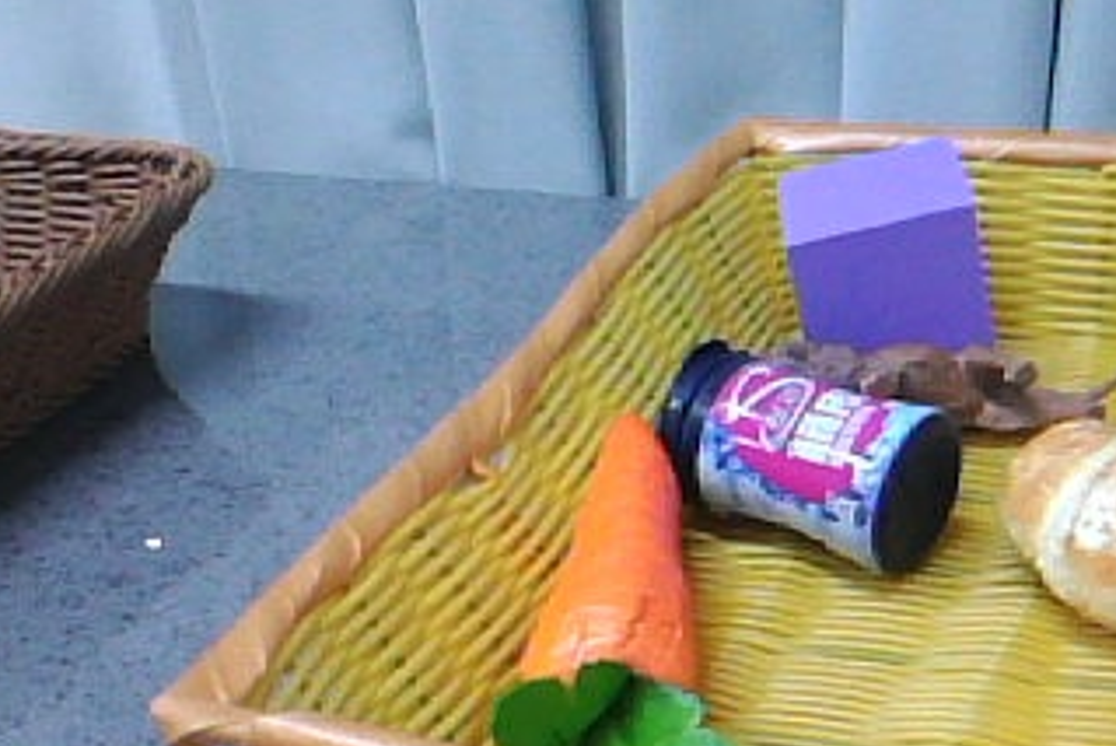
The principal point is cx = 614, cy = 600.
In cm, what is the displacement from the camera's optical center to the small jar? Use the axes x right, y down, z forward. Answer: (5.5, -3.9, 47.4)
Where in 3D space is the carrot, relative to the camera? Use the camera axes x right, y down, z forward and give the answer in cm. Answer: (0.1, 0.0, 40.0)
